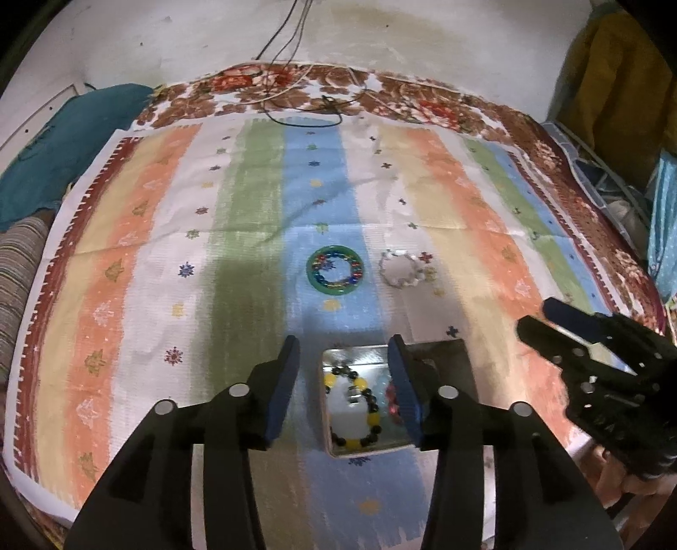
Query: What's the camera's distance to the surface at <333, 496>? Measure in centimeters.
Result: It's roughly 18.0 centimeters from the lens.
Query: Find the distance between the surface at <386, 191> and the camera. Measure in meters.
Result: The camera is 0.422 meters from the surface at <386, 191>.
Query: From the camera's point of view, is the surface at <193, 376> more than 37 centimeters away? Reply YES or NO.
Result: NO
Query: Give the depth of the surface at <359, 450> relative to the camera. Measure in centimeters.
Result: It's 20.7 centimeters away.
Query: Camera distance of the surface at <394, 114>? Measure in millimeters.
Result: The depth is 646 millimeters.
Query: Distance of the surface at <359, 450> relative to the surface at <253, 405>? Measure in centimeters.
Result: Just about 18.5 centimeters.
